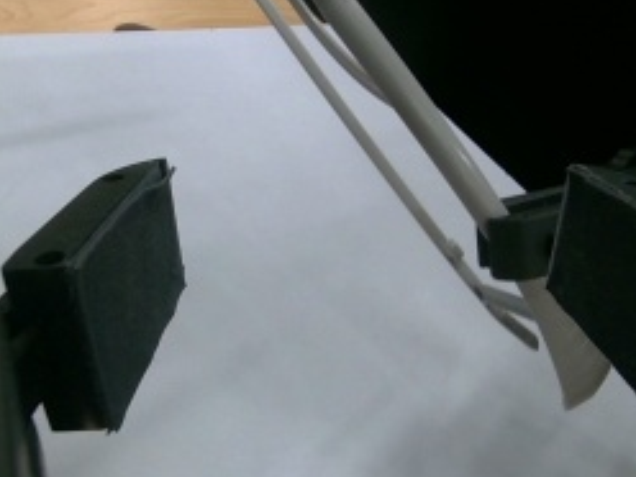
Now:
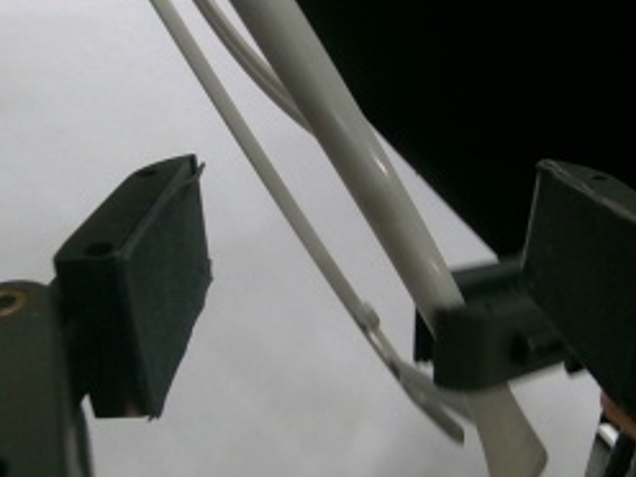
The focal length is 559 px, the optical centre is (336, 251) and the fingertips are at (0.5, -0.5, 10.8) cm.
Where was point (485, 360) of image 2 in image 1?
[528, 255]
